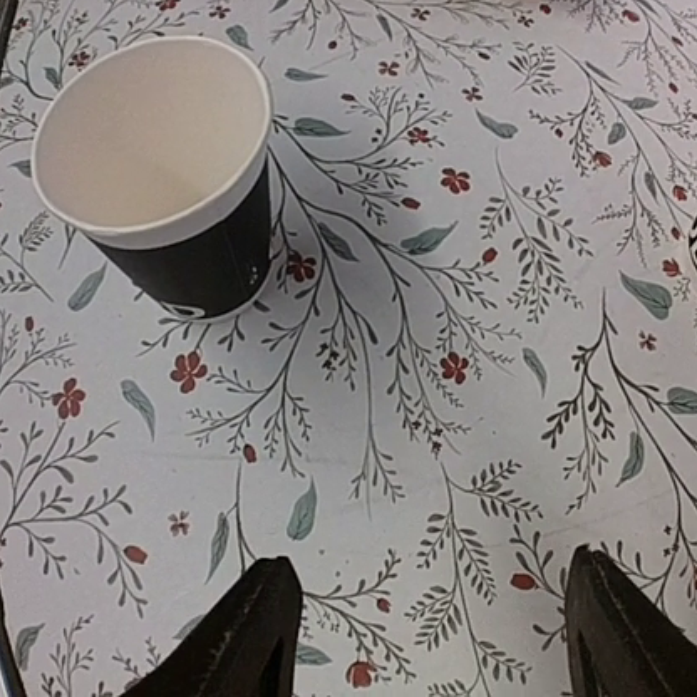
Laterally, the cup at pixel 148,151 lies away from the gripper tips by 0.12 m to the left.
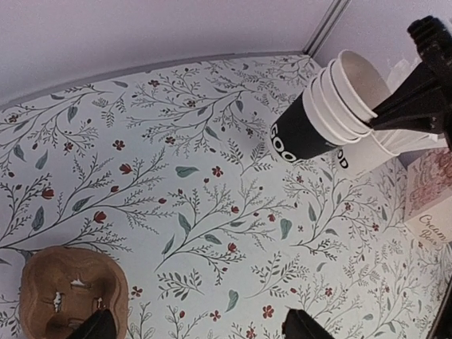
Laterally, the cup at pixel 362,88 lies away from the gripper tips by 0.19 m to the right.
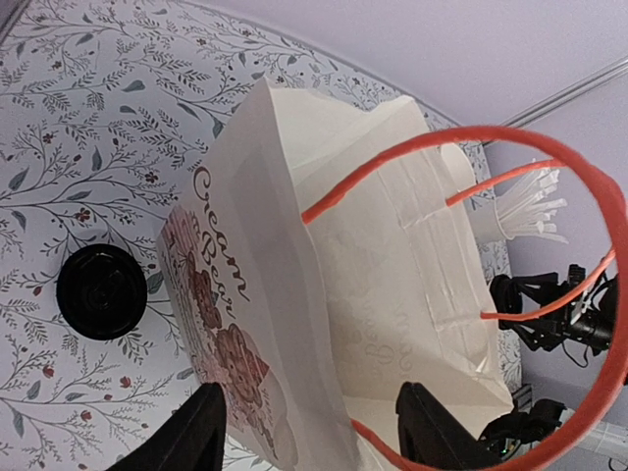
Laterally, the black lid lies away from the gripper tips by 0.20 m to the left.
